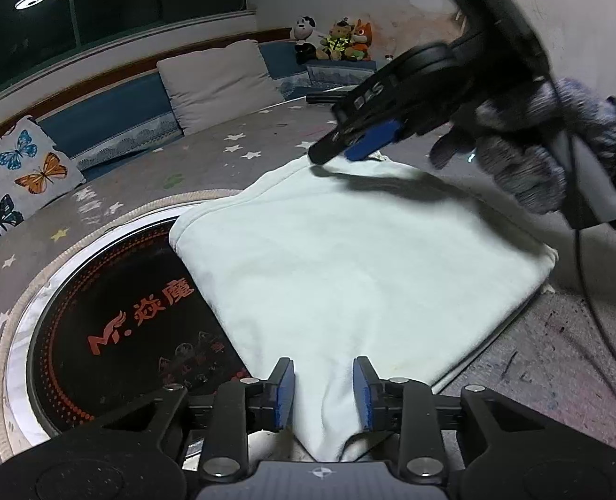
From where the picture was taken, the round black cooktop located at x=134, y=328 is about 21.7 centimetres away.
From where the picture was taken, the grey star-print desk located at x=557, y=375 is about 15.0 centimetres away.
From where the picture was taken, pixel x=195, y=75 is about 157.9 centimetres away.
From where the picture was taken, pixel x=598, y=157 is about 15.1 centimetres away.
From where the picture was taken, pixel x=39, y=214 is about 39.3 centimetres away.
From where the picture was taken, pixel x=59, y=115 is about 128.7 centimetres away.
